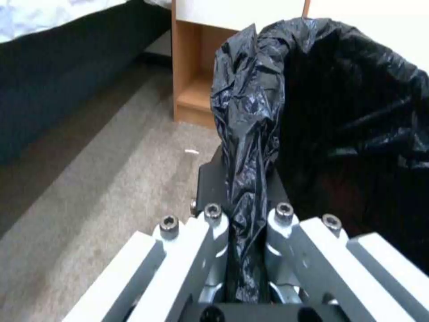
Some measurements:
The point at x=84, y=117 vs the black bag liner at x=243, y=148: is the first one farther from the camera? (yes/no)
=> Yes.
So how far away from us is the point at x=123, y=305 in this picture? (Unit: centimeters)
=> 6.7 cm.
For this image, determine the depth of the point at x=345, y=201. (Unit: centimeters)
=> 20.3 cm.
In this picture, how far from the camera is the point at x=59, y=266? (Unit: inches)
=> 18.0 in.
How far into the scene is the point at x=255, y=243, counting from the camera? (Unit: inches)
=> 3.8 in.
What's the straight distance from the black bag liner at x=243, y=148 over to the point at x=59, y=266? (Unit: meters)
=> 0.522 m.
